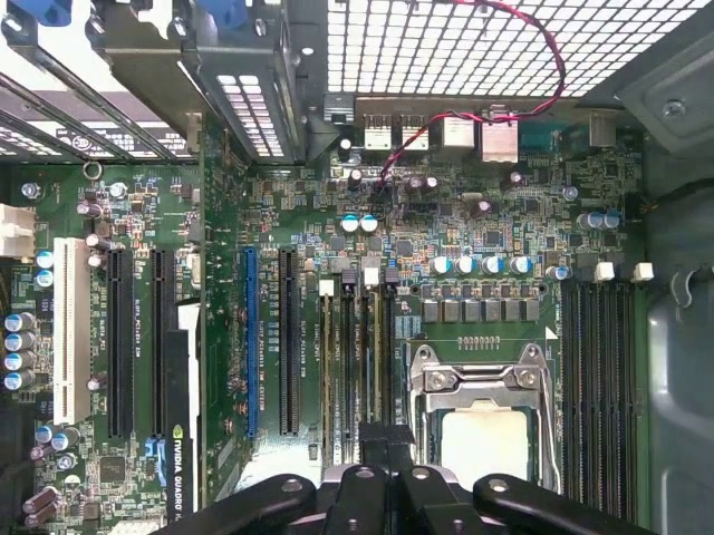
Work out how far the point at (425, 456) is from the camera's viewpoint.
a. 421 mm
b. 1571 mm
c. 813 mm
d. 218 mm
d
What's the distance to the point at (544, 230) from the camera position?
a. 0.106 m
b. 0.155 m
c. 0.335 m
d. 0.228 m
d
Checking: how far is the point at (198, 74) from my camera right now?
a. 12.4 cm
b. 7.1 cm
a
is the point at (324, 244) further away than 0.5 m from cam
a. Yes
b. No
b
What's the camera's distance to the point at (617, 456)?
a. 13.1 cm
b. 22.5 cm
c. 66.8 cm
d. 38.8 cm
b
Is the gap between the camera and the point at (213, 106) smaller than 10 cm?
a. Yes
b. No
b
